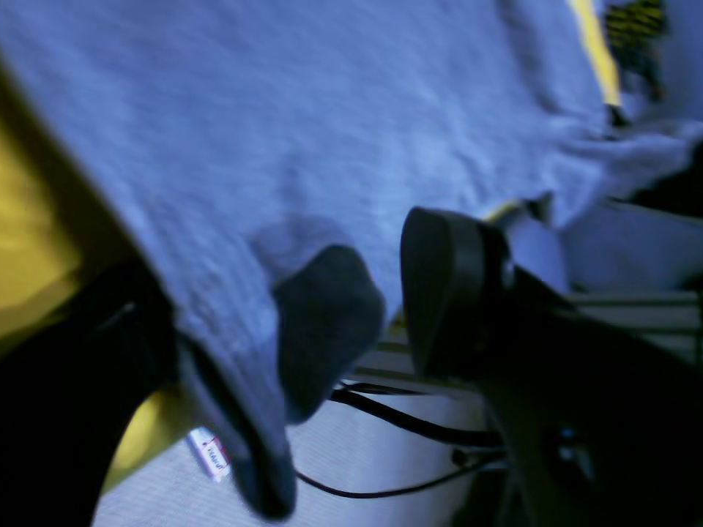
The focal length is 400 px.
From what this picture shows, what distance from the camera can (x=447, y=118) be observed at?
0.220m

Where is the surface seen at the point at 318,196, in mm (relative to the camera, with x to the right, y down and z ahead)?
(-12, -25, 148)

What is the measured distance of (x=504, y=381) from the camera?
0.081m

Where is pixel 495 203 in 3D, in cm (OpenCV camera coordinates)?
(9.5, -4.0, 27.6)

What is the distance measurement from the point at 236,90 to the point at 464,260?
86mm

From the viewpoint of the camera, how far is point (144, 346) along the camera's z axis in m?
0.077

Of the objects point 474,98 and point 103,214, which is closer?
point 103,214

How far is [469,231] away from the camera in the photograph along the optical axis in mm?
83

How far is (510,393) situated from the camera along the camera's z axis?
0.079 metres

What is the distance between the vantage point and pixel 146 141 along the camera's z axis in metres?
0.095

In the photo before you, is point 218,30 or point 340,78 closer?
point 218,30

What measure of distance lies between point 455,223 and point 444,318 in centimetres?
2.0

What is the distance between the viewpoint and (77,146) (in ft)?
0.266

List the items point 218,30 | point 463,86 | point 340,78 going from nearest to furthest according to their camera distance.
point 218,30 → point 340,78 → point 463,86

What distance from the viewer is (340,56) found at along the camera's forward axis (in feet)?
0.508

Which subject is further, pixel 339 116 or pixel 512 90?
pixel 512 90

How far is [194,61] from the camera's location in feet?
0.344

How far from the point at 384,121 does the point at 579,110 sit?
0.932 ft

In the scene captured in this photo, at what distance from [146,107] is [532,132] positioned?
306mm

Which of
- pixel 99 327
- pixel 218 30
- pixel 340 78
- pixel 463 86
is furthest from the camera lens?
pixel 463 86

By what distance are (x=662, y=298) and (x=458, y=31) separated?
19.6 centimetres

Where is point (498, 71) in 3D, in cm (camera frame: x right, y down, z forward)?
(9.5, -12.6, 27.1)

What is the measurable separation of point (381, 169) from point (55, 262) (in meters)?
0.129
